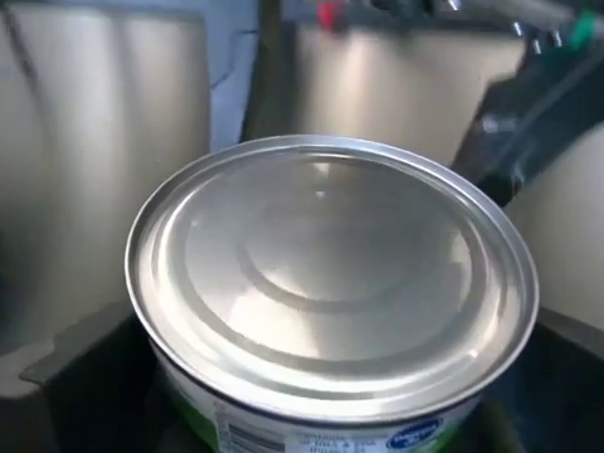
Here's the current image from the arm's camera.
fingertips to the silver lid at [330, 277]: 30 millimetres
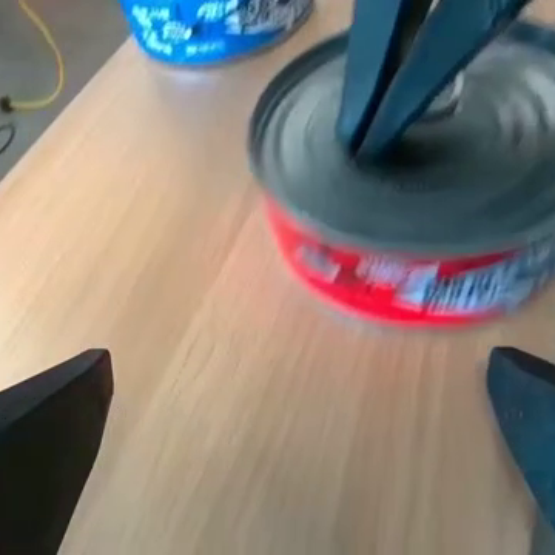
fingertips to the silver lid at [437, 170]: 56 millimetres
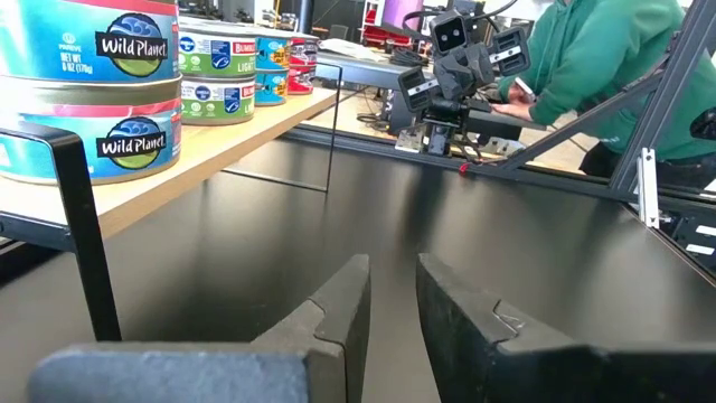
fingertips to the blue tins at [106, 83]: 142 millimetres
